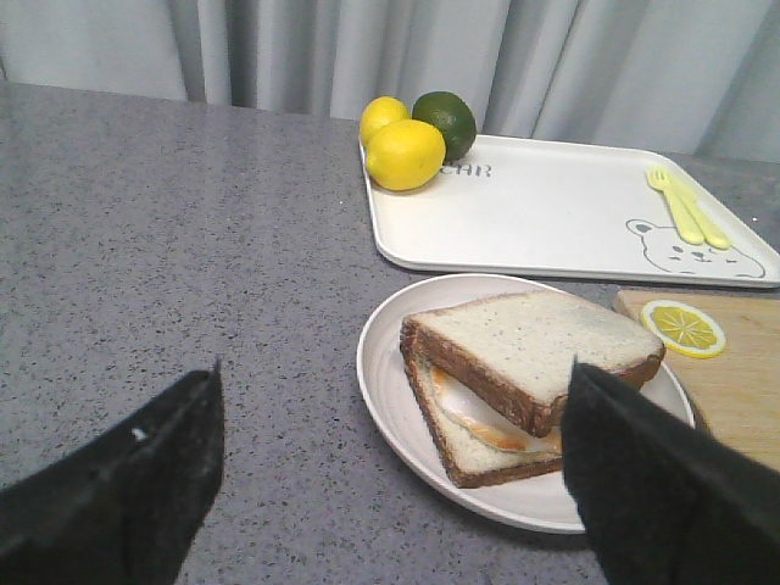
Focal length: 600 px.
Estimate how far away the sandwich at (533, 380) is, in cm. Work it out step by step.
Real size ≈ 14.5 cm
Endpoints: (419, 406), (663, 352)
Size in pixels = √((663 − 419)² + (406 − 352)²) = 250 px
Depth = focal length × real size ÷ size in pixels = 600 × 14.5 ÷ 250 = 34.8 cm
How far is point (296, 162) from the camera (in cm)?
59.7
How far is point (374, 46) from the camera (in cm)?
67.8
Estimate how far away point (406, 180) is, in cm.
55.1
